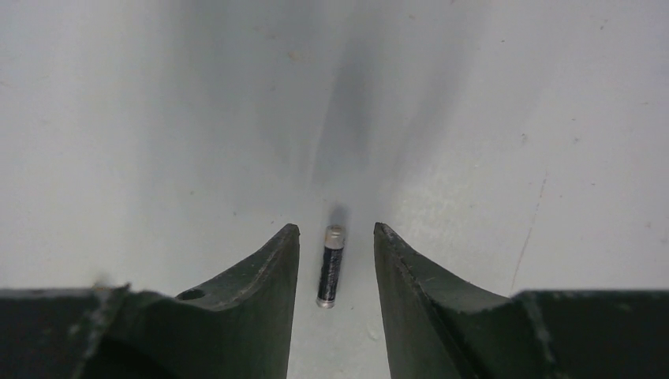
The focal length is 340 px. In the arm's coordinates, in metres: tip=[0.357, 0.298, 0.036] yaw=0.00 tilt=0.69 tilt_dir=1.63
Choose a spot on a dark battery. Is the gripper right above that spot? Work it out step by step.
Dark battery: pixel (335, 232)
Going straight down, the gripper lands at: (338, 216)
Gap right in the image ≈ -0.001 m
Gap up in the image ≈ -0.008 m
Image right, in the arm's axes = (cos(yaw), sin(yaw)) = (cos(0.00), sin(0.00)) = (1.000, 0.000)
Image up, in the arm's axes = (-sin(yaw), cos(yaw)) = (0.000, 1.000)
Move = gap right × image right + gap up × image up = -0.001 × (1.000, 0.000) + (-0.008) × (0.000, 1.000) = (-0.001, -0.008) m
New position = tip + move = (0.357, 0.298) + (-0.001, -0.008) = (0.356, 0.290) m
Length of the move = √((-0.001)² + (-0.008)²) = 0.008 m
Lined up (within 0.02 m)? 0.008 < 0.02, so yes
